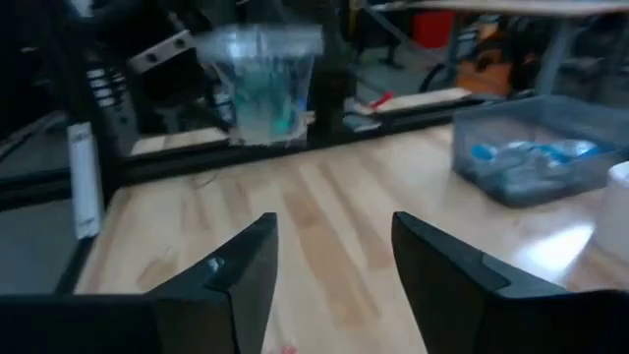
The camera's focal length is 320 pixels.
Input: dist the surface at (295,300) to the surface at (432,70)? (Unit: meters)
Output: approximately 3.754 m
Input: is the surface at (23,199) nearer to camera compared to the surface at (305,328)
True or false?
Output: false
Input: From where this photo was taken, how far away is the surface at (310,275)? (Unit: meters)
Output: approximately 0.317 m
